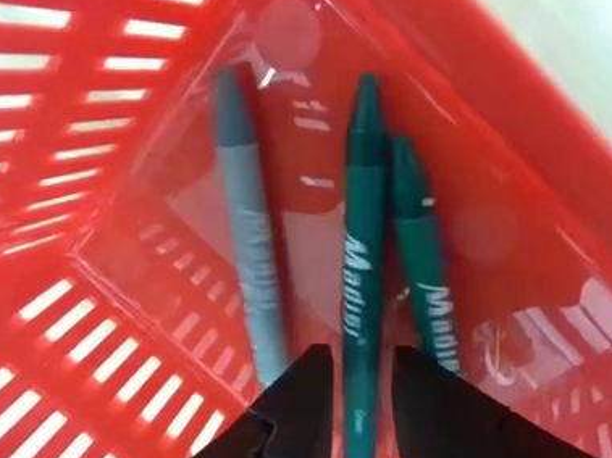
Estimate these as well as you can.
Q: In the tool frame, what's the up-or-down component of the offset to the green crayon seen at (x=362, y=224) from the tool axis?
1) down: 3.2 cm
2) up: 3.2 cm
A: 2)
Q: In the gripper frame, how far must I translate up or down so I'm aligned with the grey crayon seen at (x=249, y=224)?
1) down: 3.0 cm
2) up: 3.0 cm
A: 2)
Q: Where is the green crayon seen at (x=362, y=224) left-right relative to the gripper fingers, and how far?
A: left: 0.2 cm
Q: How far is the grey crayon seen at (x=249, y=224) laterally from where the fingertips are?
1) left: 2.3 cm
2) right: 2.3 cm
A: 1)
